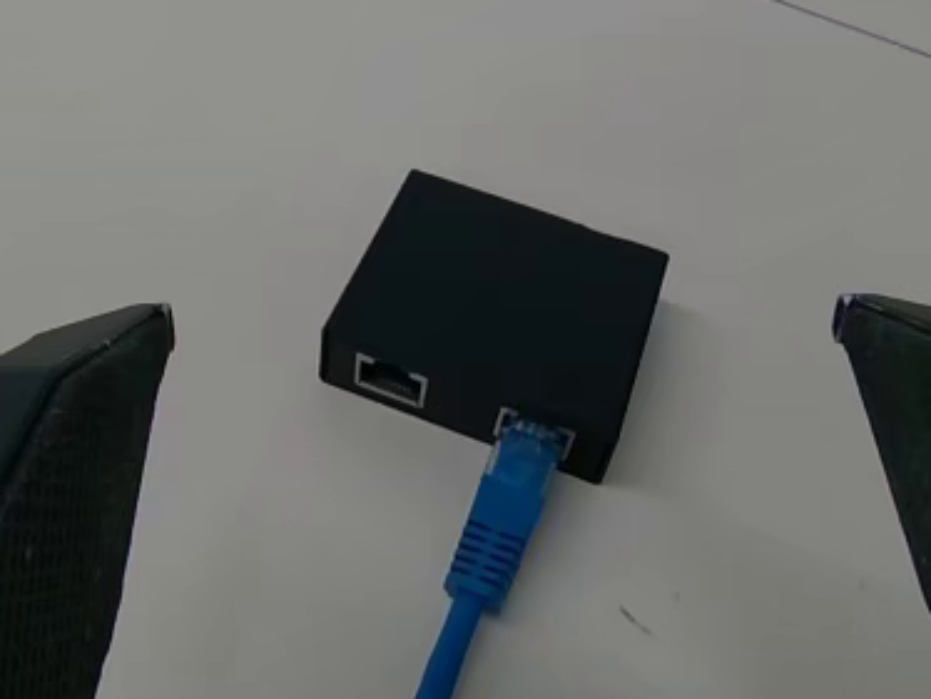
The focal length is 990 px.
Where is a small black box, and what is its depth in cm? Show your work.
Position in the image: (484, 312)
Opposite edges: (360, 267), (635, 370)
Size in the image = √((635 − 360)² + (370 − 267)²) = 294 px
True size ≈ 4.9 cm
Distance = focal length × true size ÷ size in the image = 990 × 4.9 ÷ 294 = 16.5 cm
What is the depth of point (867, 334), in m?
0.097
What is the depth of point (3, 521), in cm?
6.3
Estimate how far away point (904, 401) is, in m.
0.090
